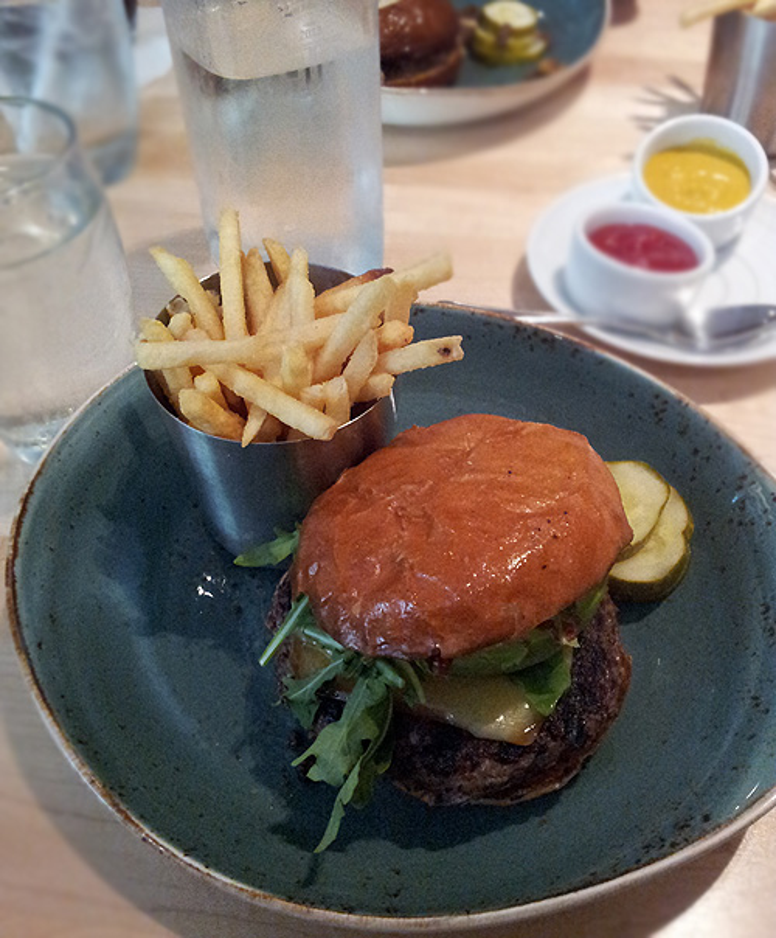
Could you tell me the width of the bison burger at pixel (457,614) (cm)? 11.5 cm wide.
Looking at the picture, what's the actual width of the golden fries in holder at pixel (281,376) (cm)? I'd estimate 11.4 cm.
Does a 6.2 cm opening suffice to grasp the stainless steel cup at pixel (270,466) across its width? No
